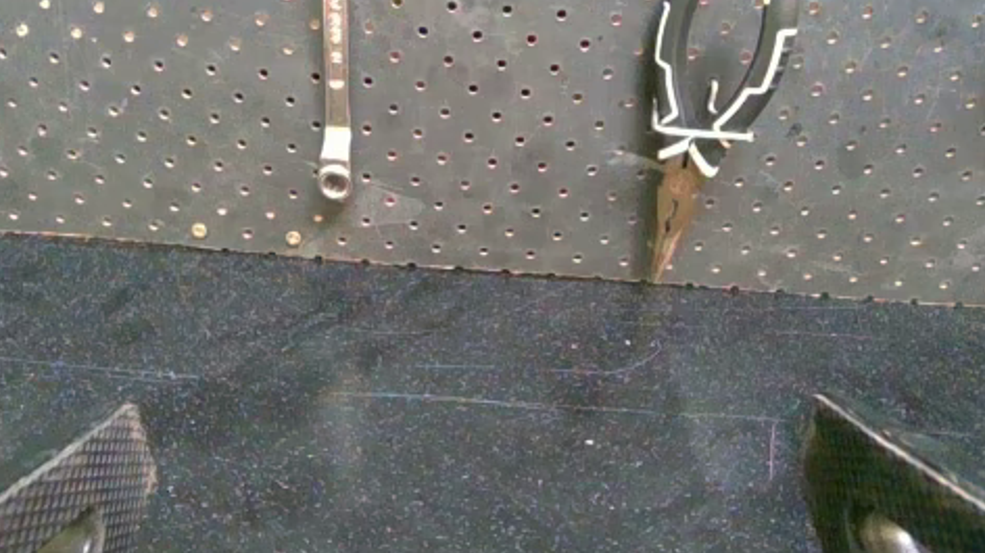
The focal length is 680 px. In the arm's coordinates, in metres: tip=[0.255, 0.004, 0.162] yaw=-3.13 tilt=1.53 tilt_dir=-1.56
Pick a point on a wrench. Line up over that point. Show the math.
Wrench: at (337, 13)
Where the gripper would land: below the picture
Offset right in the picture ≈ -0.072 m
Offset up in the picture ≈ 0.241 m
Picture right, in the arm's axes = (cos(yaw), sin(yaw)) = (cos(-3.13), sin(-3.13)) = (-1.000, -0.012)
Picture up, in the arm's axes = (-sin(yaw), cos(yaw)) = (0.012, -1.000)
Move = offset right · picture right + offset up · picture up = -0.072 · (-1.000, -0.012) + 0.241 · (0.012, -1.000) = (0.075, -0.240) m
Goal = tip + move = (0.255, 0.004) + (0.075, -0.240) = (0.330, -0.236) m
Distance to move = √(0.075² + (-0.240)²) = 0.251 m
Lined up to begin with (within 0.02 m)? 0.251 ≥ 0.02, so no
